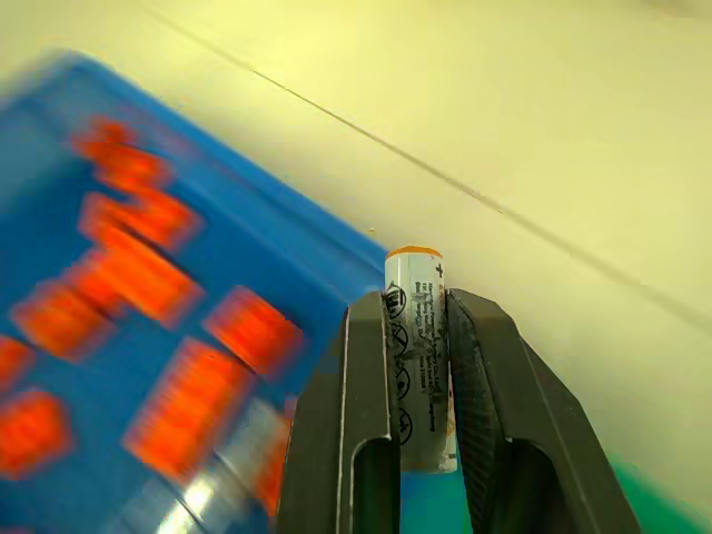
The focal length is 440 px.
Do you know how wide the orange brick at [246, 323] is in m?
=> 0.030 meters
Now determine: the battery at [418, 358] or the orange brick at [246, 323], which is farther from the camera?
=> The orange brick
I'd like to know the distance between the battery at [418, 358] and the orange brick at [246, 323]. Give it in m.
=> 0.159 meters
